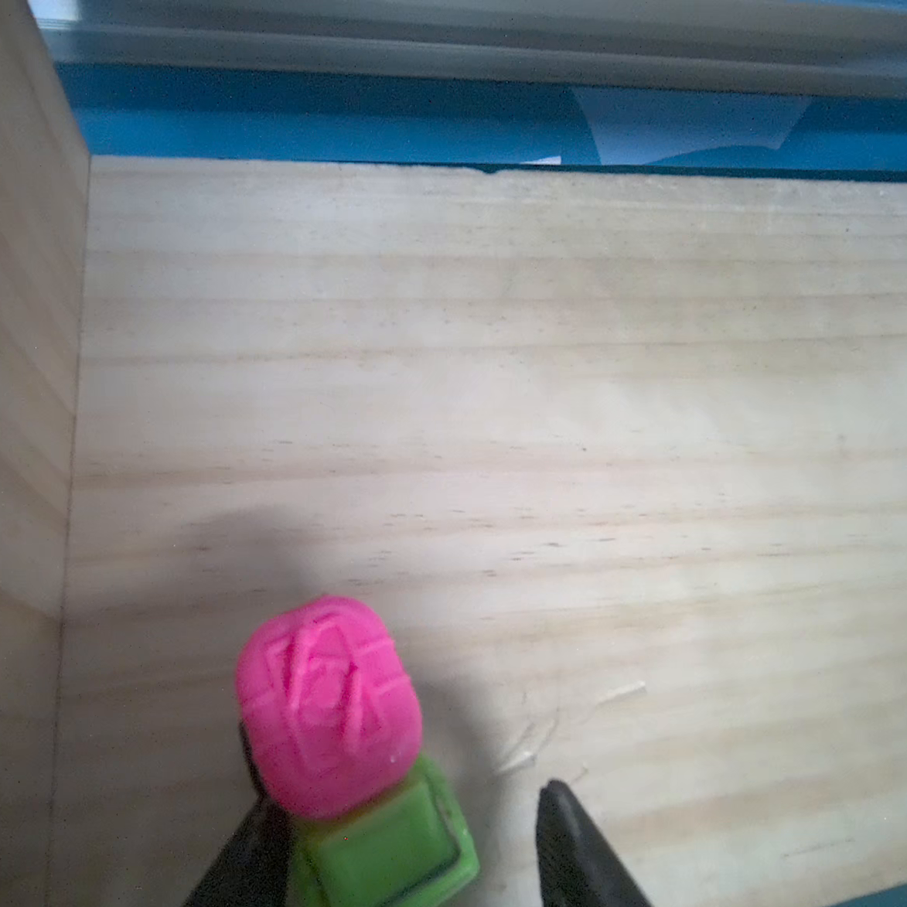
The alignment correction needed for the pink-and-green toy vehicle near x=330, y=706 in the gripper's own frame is 1.1 cm left and 2.8 cm up.
